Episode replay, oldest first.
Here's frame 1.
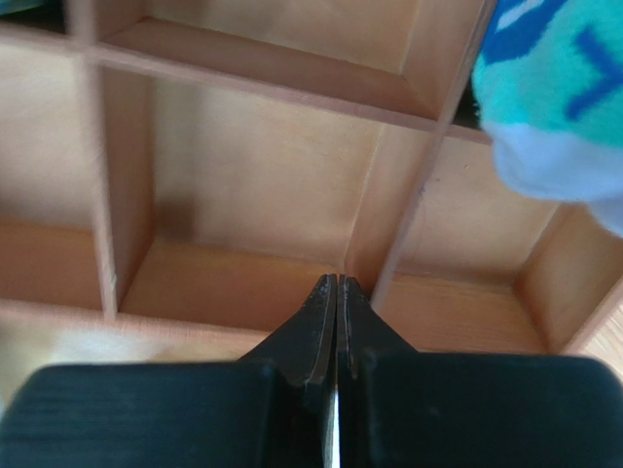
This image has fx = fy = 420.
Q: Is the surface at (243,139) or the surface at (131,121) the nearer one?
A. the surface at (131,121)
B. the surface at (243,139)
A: A. the surface at (131,121)
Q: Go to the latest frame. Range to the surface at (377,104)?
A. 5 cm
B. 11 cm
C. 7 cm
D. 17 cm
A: B. 11 cm
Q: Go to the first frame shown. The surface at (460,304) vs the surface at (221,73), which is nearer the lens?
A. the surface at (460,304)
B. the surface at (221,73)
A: B. the surface at (221,73)
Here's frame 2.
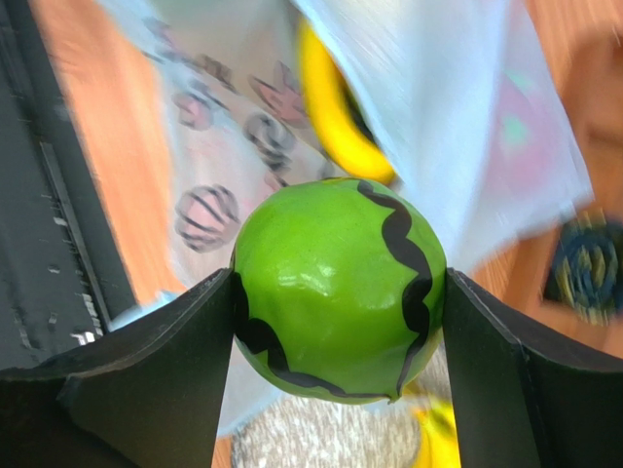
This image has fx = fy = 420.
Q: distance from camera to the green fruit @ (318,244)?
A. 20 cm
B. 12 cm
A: B. 12 cm
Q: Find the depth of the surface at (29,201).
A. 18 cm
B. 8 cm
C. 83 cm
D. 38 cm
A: D. 38 cm
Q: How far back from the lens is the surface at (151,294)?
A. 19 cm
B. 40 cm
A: B. 40 cm
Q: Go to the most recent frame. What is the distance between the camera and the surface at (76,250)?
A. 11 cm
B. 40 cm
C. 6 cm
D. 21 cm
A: B. 40 cm
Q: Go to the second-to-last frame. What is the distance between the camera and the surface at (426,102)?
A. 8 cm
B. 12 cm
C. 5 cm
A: B. 12 cm
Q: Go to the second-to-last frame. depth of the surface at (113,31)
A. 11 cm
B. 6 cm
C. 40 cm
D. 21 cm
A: A. 11 cm
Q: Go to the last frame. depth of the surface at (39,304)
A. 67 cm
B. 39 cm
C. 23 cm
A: B. 39 cm
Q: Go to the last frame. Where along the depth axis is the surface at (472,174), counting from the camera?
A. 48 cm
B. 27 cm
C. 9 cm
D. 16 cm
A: B. 27 cm
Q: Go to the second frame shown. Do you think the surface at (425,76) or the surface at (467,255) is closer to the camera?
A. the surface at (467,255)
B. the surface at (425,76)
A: B. the surface at (425,76)
